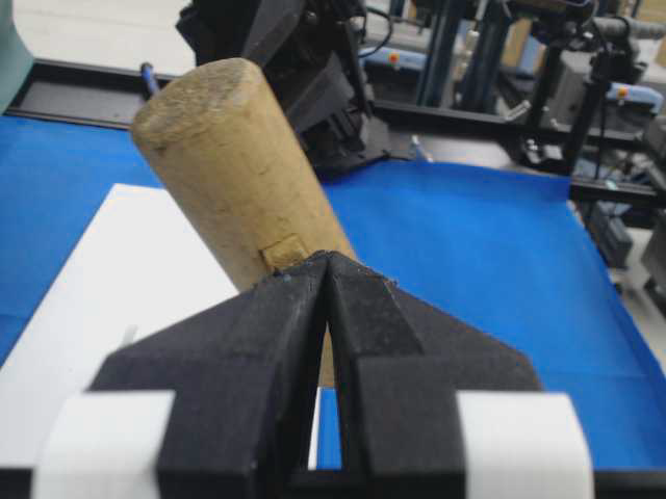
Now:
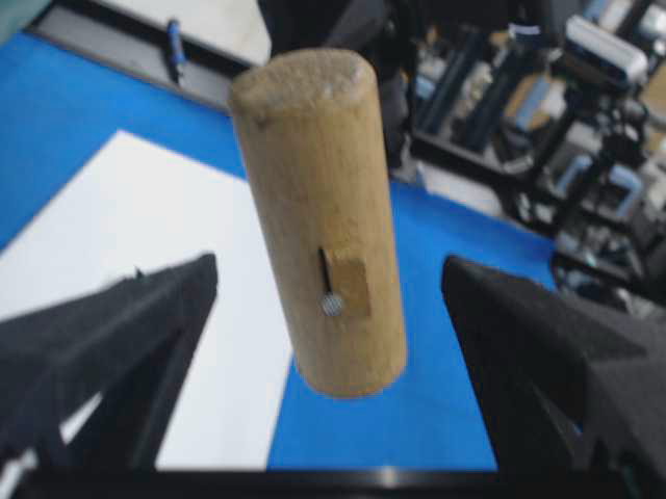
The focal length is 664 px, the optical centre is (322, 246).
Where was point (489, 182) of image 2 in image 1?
[491, 135]
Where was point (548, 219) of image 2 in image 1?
[559, 156]
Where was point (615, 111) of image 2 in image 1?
[587, 33]
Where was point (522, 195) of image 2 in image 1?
[529, 140]
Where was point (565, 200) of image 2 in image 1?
[570, 132]
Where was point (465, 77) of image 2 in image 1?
[454, 38]
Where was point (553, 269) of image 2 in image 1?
[577, 205]
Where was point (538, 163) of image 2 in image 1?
[537, 104]
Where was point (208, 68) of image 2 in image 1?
hidden
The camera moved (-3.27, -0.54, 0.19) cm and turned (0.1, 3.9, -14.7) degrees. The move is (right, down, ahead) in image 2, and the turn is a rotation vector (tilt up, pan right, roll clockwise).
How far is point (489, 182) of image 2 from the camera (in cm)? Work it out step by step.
Same point in image 1: (491, 135)
Lens distortion: small
Without the rotation = (491, 135) rotated by (-0.1, -3.9, 14.7) degrees = (466, 178)
Shift in x = 466 - 489 = -23 px
Pixels from centre = 466 - 322 = 144 px
Depth = (focal length * move right - pixels from centre * move ahead) / shift = (664 * (-3.27) - 144 * 0.19) / (-23) = (-2171.28 - 27.36) / (-23) = -2198.64 / (-23) = 95.6 cm
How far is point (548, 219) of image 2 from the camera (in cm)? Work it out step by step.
Same point in image 1: (559, 156)
Lens distortion: small
Without the rotation = (559, 156) rotated by (-0.1, -3.9, 14.7) degrees = (524, 215)
Shift in x = 524 - 548 = -24 px
Pixels from centre = 524 - 322 = 202 px
Depth = (focal length * move right - pixels from centre * move ahead) / shift = (664 * (-3.27) - 202 * 0.19) / (-24) = (-2171.28 - 38.38) / (-24) = -2209.66 / (-24) = 92.1 cm
